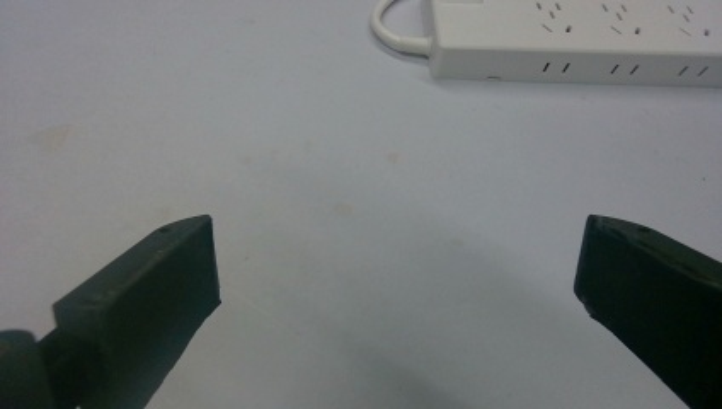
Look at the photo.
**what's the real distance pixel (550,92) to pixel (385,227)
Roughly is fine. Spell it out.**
fifteen centimetres

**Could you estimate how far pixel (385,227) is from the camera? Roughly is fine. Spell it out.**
eighteen centimetres

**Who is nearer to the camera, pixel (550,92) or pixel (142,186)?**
pixel (142,186)

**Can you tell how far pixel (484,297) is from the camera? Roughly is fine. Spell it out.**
seventeen centimetres

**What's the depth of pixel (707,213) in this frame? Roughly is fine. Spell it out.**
nineteen centimetres

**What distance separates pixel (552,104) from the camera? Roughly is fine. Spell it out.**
twenty-three centimetres

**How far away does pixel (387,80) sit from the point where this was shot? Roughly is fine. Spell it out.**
twenty-four centimetres

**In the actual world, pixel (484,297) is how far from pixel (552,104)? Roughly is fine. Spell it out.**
fourteen centimetres

